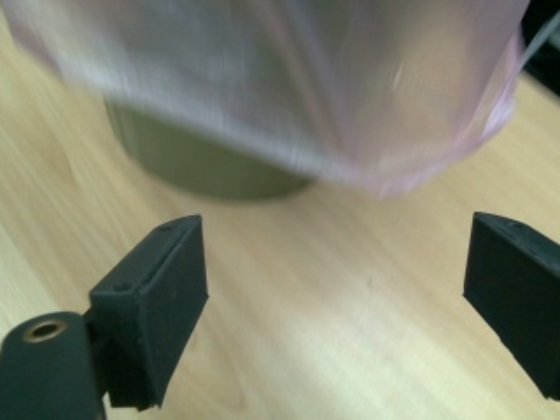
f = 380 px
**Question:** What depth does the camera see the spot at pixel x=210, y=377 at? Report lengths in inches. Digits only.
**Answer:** 7.3

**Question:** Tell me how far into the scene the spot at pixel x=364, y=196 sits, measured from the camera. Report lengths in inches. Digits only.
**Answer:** 10.7

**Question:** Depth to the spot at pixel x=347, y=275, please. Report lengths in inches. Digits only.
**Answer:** 9.2

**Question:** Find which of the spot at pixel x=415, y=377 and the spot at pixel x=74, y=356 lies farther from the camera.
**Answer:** spot at pixel x=415, y=377

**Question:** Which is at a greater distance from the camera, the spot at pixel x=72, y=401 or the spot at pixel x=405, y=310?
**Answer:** spot at pixel x=405, y=310

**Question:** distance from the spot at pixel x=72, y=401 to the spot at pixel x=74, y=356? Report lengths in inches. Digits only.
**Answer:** 0.4

